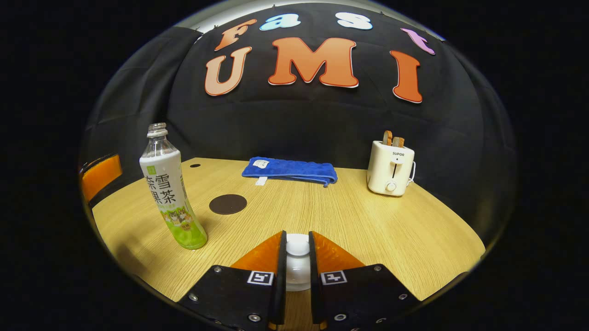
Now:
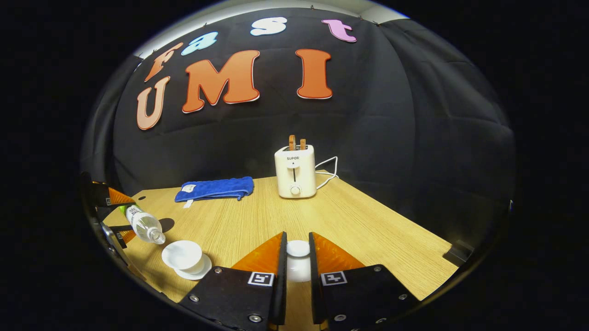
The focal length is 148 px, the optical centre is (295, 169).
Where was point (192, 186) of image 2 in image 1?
[265, 162]
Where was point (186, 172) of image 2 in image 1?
[255, 146]
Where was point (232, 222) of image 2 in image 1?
[327, 210]
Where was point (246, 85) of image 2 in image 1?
[345, 71]
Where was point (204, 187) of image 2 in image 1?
[283, 166]
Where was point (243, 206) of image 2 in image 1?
[332, 194]
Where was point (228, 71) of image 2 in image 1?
[324, 53]
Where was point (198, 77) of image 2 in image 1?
[289, 51]
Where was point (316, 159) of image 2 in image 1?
hidden
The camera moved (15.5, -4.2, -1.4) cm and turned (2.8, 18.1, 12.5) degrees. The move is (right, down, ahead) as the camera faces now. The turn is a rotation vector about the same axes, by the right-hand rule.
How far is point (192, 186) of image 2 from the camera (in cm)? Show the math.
Match in image 1: (265, 162)
Lens distortion: too large to triangulate
Estimated depth ≈ 51.7 cm
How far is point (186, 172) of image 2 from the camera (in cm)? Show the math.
Match in image 1: (255, 146)
Lens distortion: too large to triangulate
Estimated depth ≈ 57.9 cm
